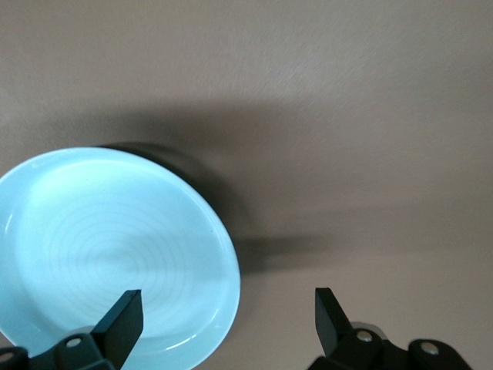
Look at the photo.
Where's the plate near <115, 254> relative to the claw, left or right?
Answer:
left
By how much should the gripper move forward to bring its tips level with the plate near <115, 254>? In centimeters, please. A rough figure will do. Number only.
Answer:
6
